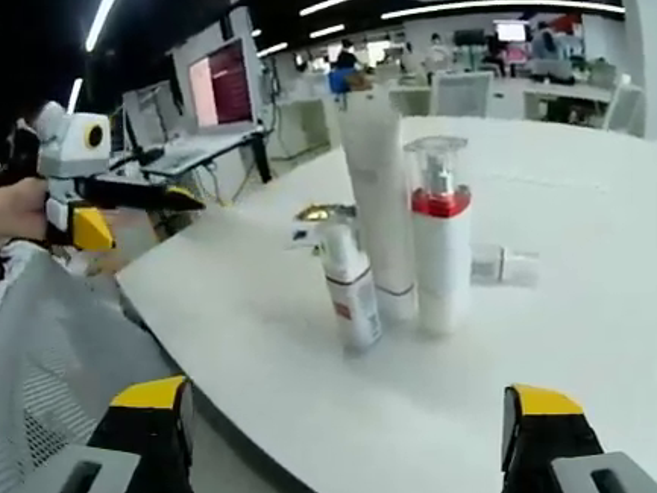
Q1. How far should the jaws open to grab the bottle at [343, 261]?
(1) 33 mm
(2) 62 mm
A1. 1

